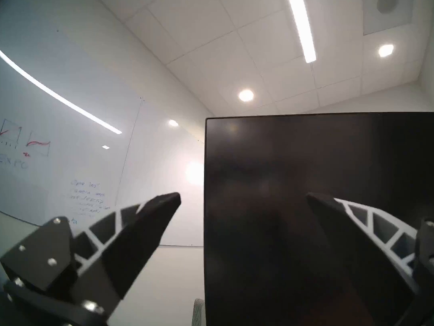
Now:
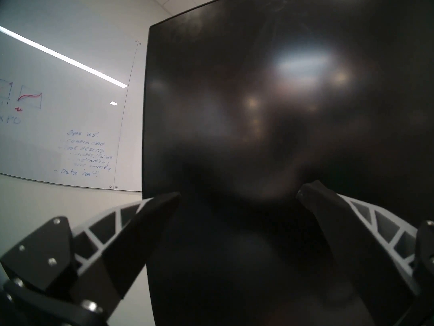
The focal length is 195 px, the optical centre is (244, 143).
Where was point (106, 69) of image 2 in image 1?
[111, 123]
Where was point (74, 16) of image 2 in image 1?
[84, 69]
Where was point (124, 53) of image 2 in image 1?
[129, 108]
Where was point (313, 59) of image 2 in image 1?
hidden
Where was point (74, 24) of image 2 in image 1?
[84, 77]
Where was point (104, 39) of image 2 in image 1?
[111, 94]
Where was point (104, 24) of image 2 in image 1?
[112, 80]
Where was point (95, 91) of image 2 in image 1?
[100, 143]
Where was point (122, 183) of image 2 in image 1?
hidden
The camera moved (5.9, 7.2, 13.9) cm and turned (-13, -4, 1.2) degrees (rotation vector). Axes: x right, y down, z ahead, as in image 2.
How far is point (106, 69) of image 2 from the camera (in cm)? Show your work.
In image 1: (111, 123)
Lens distortion: too large to triangulate
Estimated depth ≈ 126.4 cm
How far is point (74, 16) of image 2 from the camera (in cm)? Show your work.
In image 1: (84, 69)
Lens distortion: too large to triangulate
Estimated depth ≈ 103.5 cm
